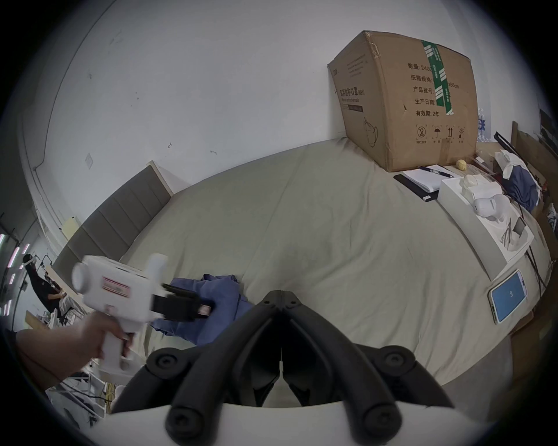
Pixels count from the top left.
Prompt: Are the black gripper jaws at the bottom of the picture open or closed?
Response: The two black jaws look closed, with their tips together.

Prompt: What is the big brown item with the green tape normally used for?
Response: It is a cardboard box, normally used for packing, storing or shipping goods.

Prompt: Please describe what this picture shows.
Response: A wide view over a surface covered in pale greenish cloth, with a large cardboard box, a folded dark blue cloth, a hand holding a white handheld device, and assorted items along the right side.

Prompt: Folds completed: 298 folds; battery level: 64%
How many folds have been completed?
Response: 298 folds

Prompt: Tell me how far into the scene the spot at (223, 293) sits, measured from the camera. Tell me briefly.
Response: 29.1 cm or so.

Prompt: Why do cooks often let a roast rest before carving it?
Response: Resting helps the meat hold on to its juices when it is cut.

